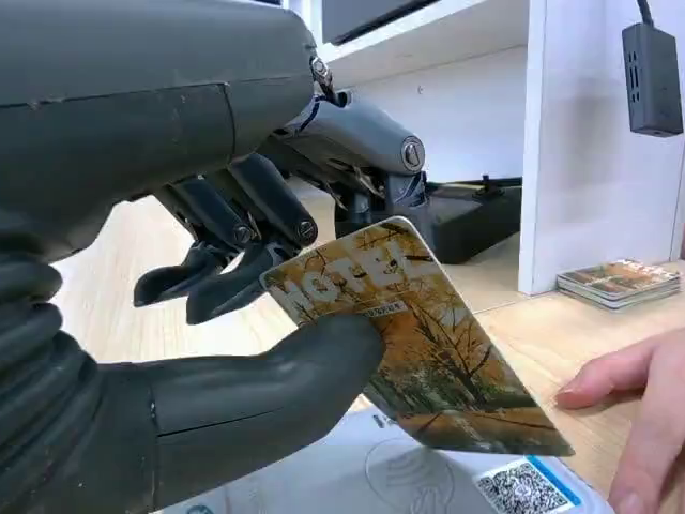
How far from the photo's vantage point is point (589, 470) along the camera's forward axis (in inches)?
6.12

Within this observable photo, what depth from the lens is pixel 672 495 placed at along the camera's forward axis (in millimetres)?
140

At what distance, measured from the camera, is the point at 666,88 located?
0.272 meters

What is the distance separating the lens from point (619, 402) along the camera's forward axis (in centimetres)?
18.8

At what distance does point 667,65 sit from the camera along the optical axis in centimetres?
27.5

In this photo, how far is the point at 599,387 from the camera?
0.185 m

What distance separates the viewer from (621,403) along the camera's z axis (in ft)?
0.617

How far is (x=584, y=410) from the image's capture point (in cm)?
18.7

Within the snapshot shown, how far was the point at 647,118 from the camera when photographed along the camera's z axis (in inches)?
10.30
